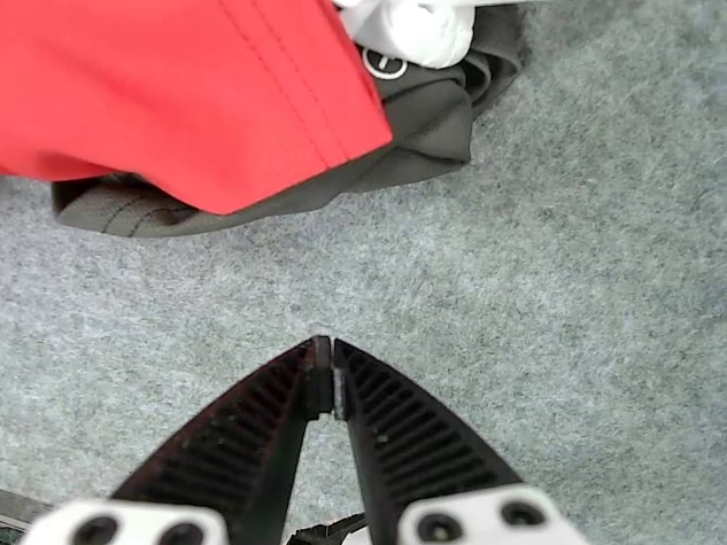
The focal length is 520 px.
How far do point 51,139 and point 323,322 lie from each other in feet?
0.41

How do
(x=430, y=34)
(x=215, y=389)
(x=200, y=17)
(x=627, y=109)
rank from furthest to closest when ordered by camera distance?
(x=215, y=389)
(x=627, y=109)
(x=430, y=34)
(x=200, y=17)

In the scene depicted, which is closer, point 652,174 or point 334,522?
point 652,174

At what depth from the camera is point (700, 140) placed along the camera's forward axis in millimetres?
191

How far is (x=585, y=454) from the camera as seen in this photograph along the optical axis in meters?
0.25

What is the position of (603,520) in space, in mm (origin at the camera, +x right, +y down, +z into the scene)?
(121, 125, 269)

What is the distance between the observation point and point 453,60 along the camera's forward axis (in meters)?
0.14

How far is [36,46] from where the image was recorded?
107 millimetres

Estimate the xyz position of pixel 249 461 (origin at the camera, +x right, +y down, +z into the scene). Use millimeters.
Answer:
(-19, 32, 89)

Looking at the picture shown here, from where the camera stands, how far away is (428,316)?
0.22m

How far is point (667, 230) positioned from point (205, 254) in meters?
0.18

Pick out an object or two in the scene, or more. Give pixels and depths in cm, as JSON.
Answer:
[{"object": "red shirt", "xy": [169, 96], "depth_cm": 11.6}, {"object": "black shirt", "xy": [410, 134], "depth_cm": 14.7}]

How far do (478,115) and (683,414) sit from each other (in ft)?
0.56

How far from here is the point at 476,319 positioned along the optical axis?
0.722ft

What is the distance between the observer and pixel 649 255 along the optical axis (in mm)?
210

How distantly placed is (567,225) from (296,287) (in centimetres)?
10.9

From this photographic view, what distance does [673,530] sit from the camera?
0.27m

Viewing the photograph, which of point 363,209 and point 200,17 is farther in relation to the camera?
point 363,209
